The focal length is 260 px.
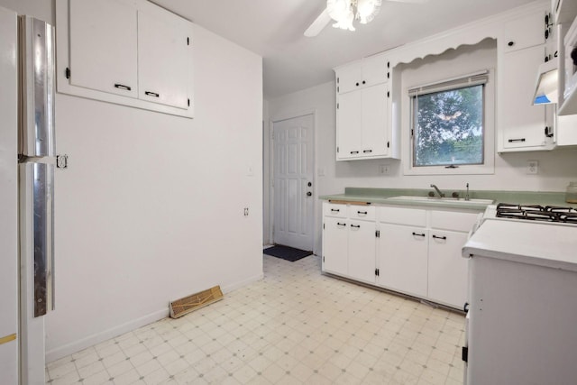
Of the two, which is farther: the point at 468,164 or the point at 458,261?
the point at 468,164

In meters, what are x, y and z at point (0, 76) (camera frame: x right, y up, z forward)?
(-0.81, 0.33, 0.73)

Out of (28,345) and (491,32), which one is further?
(491,32)

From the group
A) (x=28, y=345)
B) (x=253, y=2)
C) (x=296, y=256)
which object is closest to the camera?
(x=28, y=345)

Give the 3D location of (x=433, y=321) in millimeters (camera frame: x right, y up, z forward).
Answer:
(1102, -982, 1979)

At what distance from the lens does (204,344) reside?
67.3 inches

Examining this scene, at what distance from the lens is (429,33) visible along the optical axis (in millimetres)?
2328

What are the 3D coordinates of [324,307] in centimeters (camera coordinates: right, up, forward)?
(30, -98, 221)

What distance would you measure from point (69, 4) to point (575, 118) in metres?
3.26

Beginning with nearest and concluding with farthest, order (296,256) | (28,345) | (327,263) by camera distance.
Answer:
(28,345) < (327,263) < (296,256)

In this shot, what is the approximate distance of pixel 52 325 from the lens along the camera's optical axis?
1.56 metres

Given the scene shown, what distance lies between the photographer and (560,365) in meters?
0.71

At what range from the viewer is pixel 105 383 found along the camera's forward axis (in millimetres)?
1392

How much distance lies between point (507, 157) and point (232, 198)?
2.49 metres

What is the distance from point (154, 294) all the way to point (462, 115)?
3.16 metres

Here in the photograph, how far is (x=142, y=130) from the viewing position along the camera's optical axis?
1.91 metres

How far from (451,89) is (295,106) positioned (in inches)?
79.6

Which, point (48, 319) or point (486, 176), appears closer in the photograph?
point (48, 319)

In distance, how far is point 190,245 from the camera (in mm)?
2223

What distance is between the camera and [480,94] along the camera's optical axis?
2.41 metres

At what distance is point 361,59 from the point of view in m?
2.78

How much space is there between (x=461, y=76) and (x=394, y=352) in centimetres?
246

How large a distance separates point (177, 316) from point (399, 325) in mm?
1709
